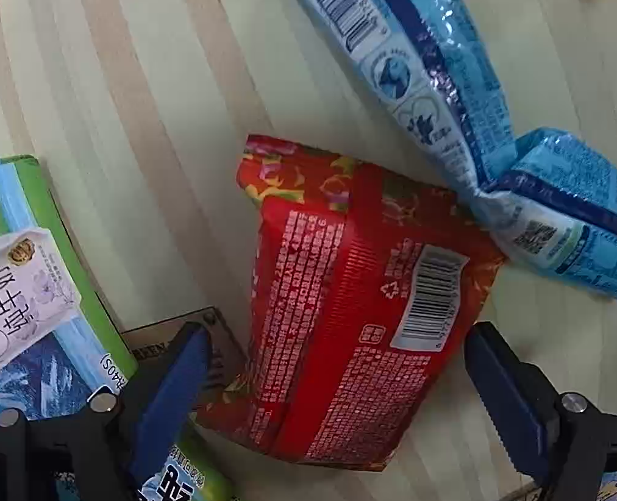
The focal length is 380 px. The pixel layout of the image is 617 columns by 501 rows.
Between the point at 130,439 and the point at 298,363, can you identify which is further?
the point at 298,363

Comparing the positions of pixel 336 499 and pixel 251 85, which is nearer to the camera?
pixel 251 85

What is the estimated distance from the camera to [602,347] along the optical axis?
105mm

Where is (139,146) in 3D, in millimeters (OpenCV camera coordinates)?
(-52, -31, 103)

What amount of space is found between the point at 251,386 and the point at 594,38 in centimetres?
15.4

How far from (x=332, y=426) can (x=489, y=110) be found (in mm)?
106

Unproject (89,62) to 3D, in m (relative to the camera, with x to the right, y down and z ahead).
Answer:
(-0.073, -0.059, 0.095)

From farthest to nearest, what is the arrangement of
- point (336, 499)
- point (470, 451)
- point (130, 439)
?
point (336, 499)
point (470, 451)
point (130, 439)

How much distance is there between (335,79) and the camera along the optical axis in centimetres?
8.9

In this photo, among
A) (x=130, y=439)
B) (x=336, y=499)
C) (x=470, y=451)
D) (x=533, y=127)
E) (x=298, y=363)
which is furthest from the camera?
(x=336, y=499)

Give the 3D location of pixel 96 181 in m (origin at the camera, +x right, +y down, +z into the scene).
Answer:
(-0.072, -0.022, 0.110)

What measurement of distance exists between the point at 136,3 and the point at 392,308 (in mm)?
119

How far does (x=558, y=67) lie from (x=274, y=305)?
10.5cm

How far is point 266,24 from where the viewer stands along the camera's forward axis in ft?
0.282

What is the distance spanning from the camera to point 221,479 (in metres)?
0.158

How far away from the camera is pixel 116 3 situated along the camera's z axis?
87mm

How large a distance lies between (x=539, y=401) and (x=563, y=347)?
0.055 meters

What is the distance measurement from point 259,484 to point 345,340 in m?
0.113

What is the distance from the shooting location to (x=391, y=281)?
0.096 metres

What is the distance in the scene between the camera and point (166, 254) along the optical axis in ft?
0.378

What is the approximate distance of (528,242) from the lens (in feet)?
0.266

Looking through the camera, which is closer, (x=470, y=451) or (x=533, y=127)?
(x=533, y=127)

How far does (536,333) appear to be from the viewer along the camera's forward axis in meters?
0.107
